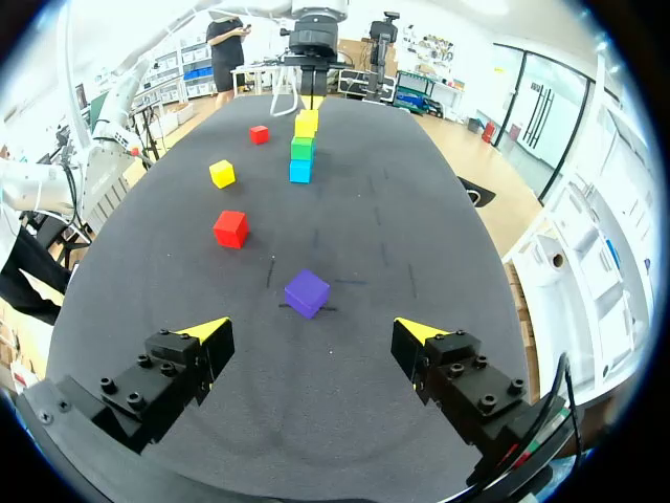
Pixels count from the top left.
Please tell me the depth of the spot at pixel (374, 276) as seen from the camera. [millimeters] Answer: 238 mm
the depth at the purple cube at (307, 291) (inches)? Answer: 7.4 in
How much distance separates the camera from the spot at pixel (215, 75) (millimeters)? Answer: 1664 mm
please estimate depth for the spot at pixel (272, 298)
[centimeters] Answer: 21.5 cm
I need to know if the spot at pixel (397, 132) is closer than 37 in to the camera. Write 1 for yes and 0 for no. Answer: 1
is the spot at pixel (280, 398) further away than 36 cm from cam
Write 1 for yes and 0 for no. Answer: 0
